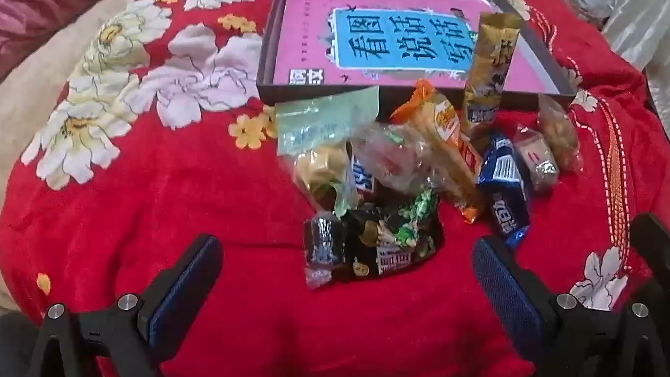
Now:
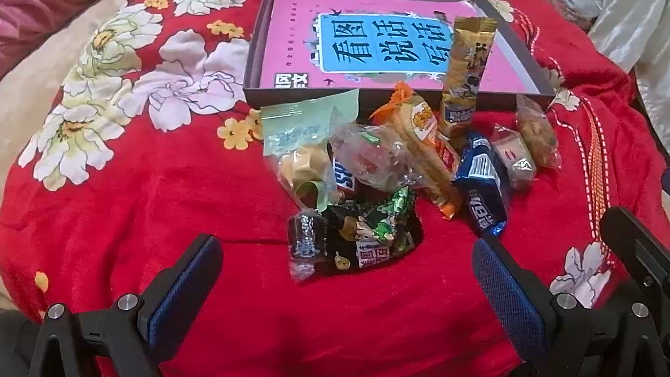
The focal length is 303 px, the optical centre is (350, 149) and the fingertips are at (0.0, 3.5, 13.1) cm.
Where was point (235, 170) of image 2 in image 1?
[247, 170]
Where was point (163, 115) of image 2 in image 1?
[171, 112]
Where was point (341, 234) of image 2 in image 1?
[361, 239]
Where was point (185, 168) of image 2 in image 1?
[194, 168]
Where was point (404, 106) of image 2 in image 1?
[427, 105]
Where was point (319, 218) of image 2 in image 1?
[337, 223]
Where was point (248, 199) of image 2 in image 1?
[261, 201]
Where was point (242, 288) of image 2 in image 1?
[253, 293]
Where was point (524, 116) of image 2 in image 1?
[547, 117]
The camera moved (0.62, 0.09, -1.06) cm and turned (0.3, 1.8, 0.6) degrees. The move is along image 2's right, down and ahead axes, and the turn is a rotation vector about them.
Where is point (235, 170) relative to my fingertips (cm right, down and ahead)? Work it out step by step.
Same point in image 1: (247, 170)
Lens distortion: small
Corrected for the turn = (247, 170) rotated by (-0.3, -1.8, -0.6) degrees = (236, 173)
Shift in y = 173 - 170 = 3 px, too small to triangulate
Depth ≈ 20.4 cm
Right of the camera ≈ -8.2 cm
Down from the camera ≈ 1.5 cm
From the fingertips = (right, down, depth) - fingertips = (-8.2, 1.5, 20.4) - (0.0, 3.5, 13.1) = (-8.2, -2.0, 7.3) cm
Would the fingertips close on that exact spot? no
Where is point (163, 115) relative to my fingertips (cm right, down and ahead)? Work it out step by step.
Same point in image 1: (171, 112)
Lens distortion: too large to triangulate
Depth ≈ 21.3 cm
Right of the camera ≈ -15.3 cm
Down from the camera ≈ -2.8 cm
From the fingertips = (right, down, depth) - fingertips = (-15.3, -2.8, 21.3) - (0.0, 3.5, 13.1) = (-15.3, -6.3, 8.2) cm
Would the fingertips close on that exact spot? no
